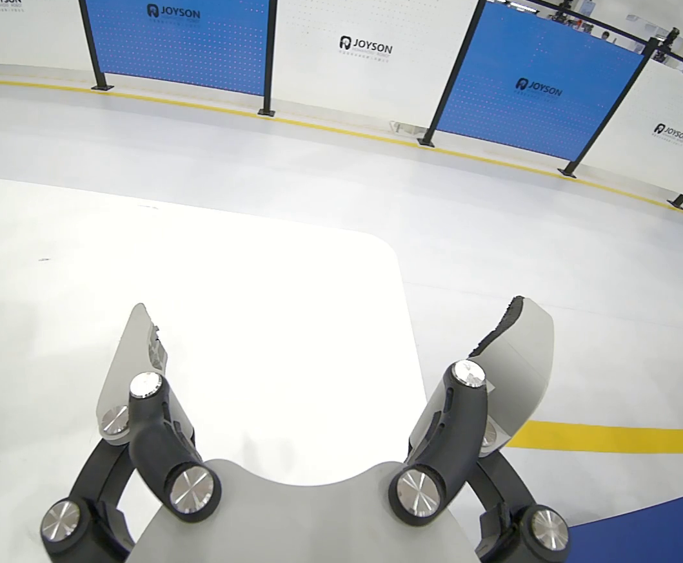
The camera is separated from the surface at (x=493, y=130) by 2.6 m.
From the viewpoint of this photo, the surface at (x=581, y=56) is 2.2 m away.
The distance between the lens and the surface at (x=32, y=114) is 1.8 m.
